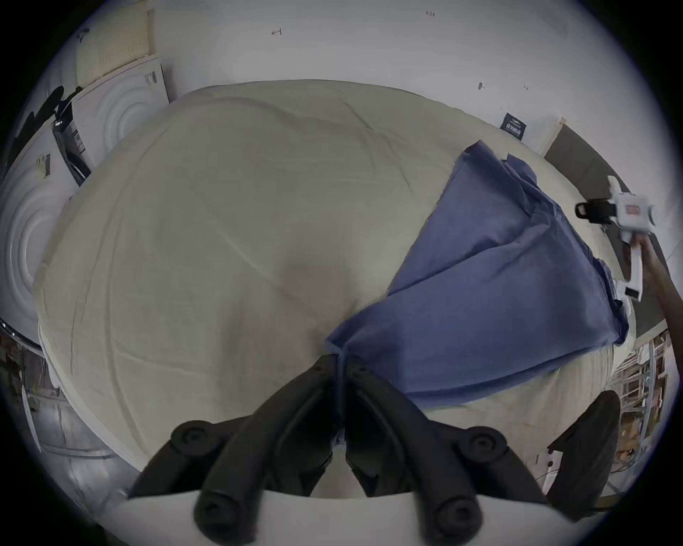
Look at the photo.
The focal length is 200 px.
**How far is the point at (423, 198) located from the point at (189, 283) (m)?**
The distance is about 0.235m.

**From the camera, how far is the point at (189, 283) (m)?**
It's about 0.129m away.

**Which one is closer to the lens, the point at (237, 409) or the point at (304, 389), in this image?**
The point at (304, 389) is closer to the camera.

